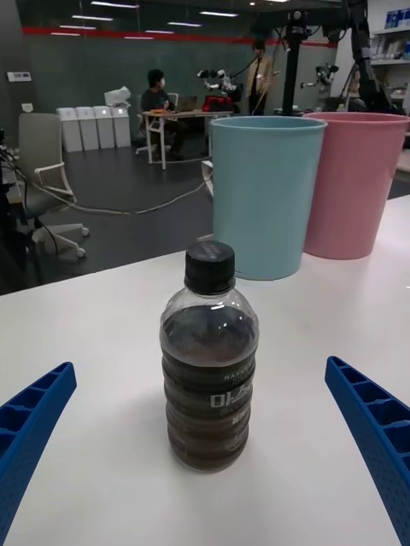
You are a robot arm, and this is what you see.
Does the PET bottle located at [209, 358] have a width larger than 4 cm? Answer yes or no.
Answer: yes
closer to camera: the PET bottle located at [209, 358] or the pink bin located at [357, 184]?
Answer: It's the PET bottle.
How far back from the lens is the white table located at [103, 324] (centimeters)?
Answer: It's about 43 cm away.
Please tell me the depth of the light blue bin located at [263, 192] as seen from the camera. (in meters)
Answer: Roughly 0.45 m.
